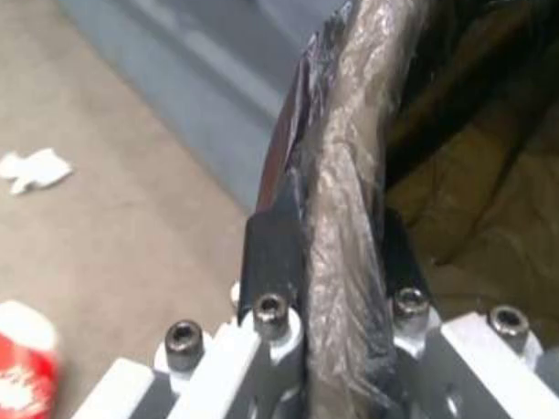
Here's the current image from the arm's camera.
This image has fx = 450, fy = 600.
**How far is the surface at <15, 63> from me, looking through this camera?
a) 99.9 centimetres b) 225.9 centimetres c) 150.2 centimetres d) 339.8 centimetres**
a)

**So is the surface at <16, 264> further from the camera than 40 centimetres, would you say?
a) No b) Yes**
b)

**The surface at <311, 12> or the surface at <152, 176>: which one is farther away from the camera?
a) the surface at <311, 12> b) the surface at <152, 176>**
b)

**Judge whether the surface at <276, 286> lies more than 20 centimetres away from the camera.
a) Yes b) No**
b)

